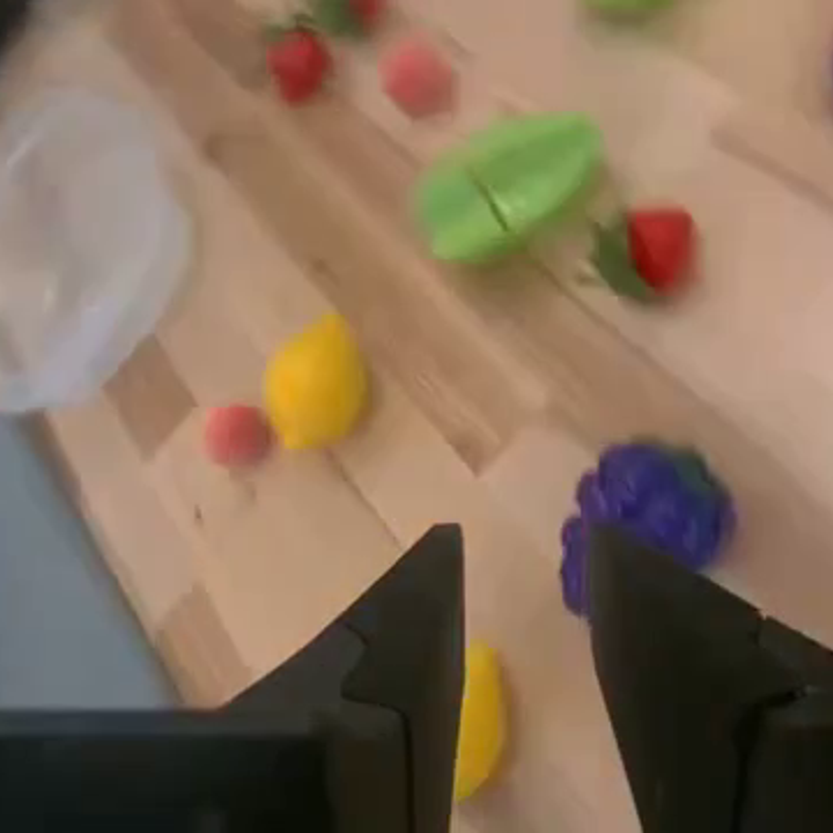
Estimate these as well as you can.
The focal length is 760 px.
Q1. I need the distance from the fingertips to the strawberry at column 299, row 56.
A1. 34.7 centimetres

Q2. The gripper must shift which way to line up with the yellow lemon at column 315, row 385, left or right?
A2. left

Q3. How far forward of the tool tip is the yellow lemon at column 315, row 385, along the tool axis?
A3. 19.7 centimetres

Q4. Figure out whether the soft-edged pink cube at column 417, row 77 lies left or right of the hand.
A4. left

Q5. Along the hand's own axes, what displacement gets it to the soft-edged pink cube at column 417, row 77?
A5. left: 2.8 centimetres, up: 8.1 centimetres, forward: 27.7 centimetres

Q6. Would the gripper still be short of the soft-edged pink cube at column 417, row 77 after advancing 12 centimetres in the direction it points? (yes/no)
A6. yes

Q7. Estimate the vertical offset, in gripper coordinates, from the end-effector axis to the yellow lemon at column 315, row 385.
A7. down: 3.9 centimetres

